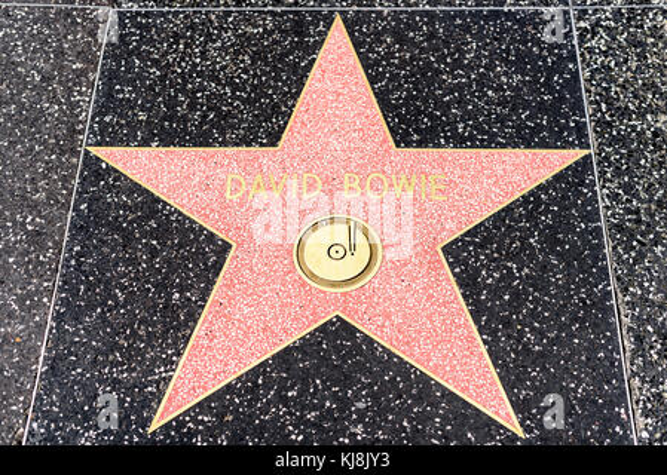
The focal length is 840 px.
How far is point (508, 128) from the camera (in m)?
1.537
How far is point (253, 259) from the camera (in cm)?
144.5
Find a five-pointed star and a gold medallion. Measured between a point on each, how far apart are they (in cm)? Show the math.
Five-pointed star: pixel (274, 276), depth: about 143.3 cm
Gold medallion: pixel (337, 254), depth: about 144.3 cm
Offset in the image plane: about 11.6 cm
Depth offset = 144.3 - 143.3 = 1.0 cm
Total distance = sqrt(offset in the image plane^2 + depth offset^2) = sqrt(11.6^2 + 1.0^2) = 11.6 cm
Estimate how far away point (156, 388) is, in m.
1.382
